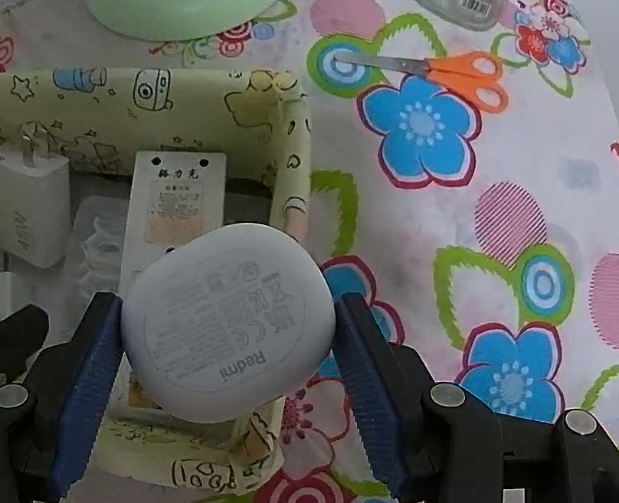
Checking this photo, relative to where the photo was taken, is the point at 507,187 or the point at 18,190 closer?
the point at 18,190

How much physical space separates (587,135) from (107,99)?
32.7 cm

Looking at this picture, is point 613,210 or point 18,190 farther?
point 613,210

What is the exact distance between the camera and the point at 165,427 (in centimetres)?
18.3

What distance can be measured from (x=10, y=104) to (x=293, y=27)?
0.21 m

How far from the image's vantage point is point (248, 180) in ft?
0.83

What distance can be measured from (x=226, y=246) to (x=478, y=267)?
0.650ft

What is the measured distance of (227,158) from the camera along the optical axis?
0.745 feet

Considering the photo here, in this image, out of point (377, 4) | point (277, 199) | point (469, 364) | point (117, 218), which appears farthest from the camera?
point (377, 4)

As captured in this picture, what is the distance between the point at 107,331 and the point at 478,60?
0.32m

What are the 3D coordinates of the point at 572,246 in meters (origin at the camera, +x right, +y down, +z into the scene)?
(0.175, 0.002, 0.278)

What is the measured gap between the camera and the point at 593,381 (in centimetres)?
25.3

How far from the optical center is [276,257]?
0.368ft

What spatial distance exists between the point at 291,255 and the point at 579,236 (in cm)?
25.1

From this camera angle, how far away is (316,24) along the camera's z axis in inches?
12.43

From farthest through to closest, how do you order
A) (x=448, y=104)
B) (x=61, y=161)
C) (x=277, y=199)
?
(x=448, y=104) > (x=61, y=161) > (x=277, y=199)

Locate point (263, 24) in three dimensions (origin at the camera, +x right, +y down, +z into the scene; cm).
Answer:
(-3.0, -16.4, 31.3)

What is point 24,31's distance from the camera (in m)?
0.30

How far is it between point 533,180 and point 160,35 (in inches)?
11.07

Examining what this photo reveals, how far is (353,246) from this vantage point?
0.27m

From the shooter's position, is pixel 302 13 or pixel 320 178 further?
pixel 302 13

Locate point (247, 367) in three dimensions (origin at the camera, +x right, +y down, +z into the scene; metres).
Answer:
(-0.013, 0.027, 0.106)

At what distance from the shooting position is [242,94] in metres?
0.18
